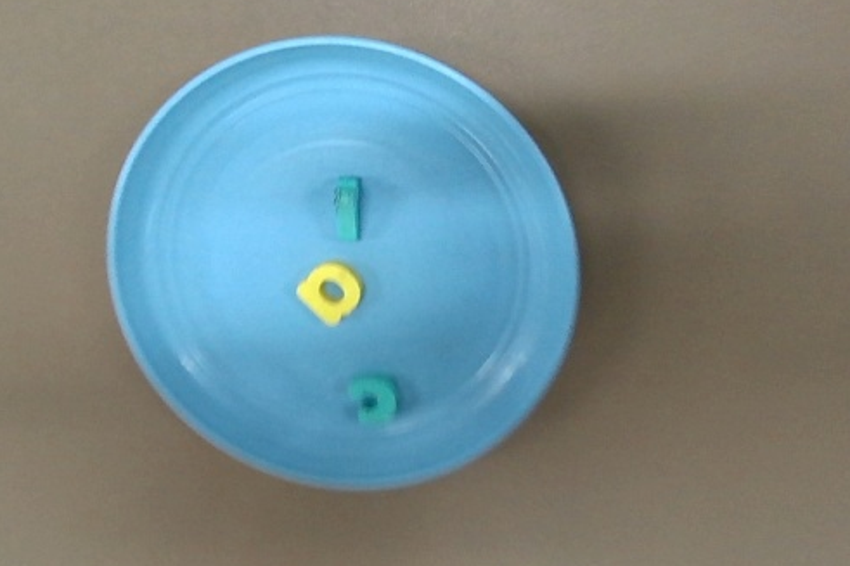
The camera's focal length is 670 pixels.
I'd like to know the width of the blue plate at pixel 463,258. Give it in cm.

Close to 19.4 cm.

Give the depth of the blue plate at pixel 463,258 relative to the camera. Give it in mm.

Looks like 285 mm.

